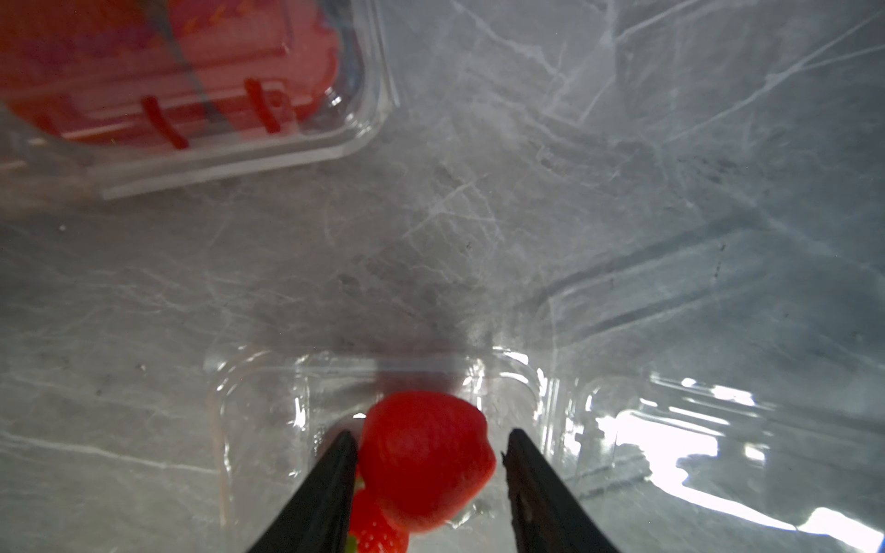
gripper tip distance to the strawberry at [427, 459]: 0.8cm
